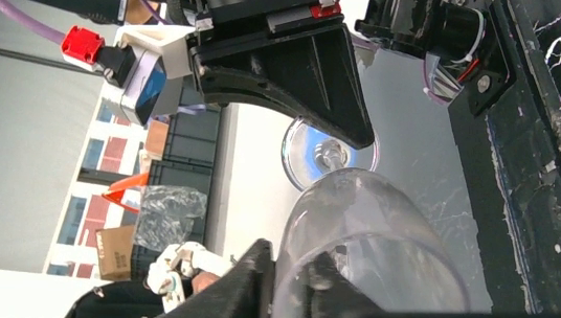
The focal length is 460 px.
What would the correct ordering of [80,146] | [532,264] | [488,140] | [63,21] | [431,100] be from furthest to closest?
[63,21] → [80,146] → [431,100] → [488,140] → [532,264]

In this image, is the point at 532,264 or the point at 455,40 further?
the point at 455,40

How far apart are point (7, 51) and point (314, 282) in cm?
361.9

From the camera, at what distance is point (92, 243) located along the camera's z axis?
2.638m

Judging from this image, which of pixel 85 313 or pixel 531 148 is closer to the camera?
pixel 531 148

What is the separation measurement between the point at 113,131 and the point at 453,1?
107.72 inches

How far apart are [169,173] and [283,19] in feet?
7.641

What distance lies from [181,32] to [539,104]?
342 mm

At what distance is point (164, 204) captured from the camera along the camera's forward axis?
2365 millimetres

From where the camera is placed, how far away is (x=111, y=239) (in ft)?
8.020

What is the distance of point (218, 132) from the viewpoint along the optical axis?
2714 millimetres

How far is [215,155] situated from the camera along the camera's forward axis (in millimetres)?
2631

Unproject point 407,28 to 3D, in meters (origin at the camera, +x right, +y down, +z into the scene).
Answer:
(0.140, -0.142, 0.498)

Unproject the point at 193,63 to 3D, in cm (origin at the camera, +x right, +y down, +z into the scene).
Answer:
(-5.5, -6.1, 29.9)

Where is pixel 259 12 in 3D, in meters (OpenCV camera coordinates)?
(-0.012, -0.089, 0.284)

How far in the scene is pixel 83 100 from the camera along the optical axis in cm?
307.9

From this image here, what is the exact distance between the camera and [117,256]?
2.386 m

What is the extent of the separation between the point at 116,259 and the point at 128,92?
90.69 inches

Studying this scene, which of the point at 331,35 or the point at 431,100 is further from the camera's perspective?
the point at 431,100

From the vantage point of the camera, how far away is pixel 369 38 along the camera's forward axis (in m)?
0.525

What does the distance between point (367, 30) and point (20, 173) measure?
278.6 centimetres

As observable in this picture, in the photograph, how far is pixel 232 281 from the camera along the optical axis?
0.100 meters

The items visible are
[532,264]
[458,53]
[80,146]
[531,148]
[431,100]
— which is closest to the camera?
[532,264]
